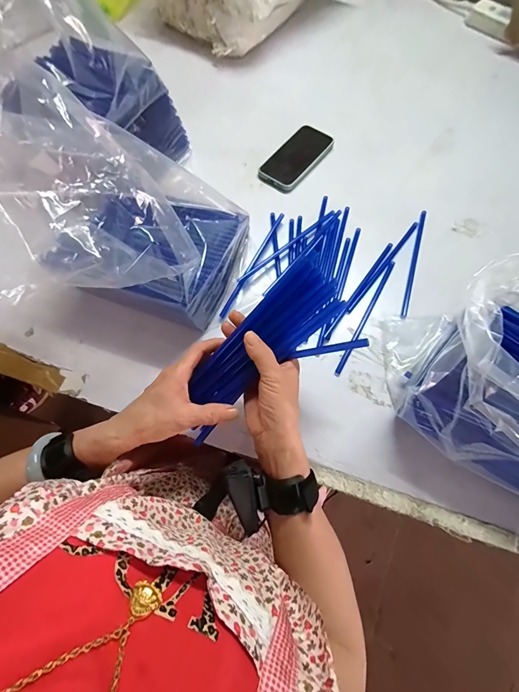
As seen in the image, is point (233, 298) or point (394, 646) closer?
point (233, 298)

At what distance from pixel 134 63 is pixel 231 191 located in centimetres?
22.6

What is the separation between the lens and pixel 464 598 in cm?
89.7

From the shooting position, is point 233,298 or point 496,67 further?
point 496,67

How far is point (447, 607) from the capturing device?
90.6cm

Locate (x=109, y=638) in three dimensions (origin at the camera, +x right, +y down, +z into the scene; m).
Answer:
(-0.087, 0.169, 0.186)

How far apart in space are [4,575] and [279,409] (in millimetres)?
228

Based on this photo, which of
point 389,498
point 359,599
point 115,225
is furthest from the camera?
point 359,599

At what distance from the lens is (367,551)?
106.5cm

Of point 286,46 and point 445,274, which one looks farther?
point 286,46

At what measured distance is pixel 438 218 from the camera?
57.3 cm

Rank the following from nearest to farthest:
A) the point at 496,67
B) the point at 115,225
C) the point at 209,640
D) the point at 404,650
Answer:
the point at 209,640 → the point at 115,225 → the point at 496,67 → the point at 404,650

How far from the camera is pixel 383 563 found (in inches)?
40.58

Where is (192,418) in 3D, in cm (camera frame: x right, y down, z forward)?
(-6.9, 7.4, 32.9)

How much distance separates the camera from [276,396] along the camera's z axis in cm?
32.6

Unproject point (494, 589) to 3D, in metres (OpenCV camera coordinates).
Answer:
(0.641, 0.664, 0.874)

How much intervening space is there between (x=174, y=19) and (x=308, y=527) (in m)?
1.077

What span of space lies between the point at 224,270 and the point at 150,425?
0.261m

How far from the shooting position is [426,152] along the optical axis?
631 mm

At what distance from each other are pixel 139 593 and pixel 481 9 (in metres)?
1.281

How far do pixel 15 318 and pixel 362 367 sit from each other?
541mm

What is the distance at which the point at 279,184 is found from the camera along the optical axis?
599mm

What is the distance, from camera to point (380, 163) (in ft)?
2.026
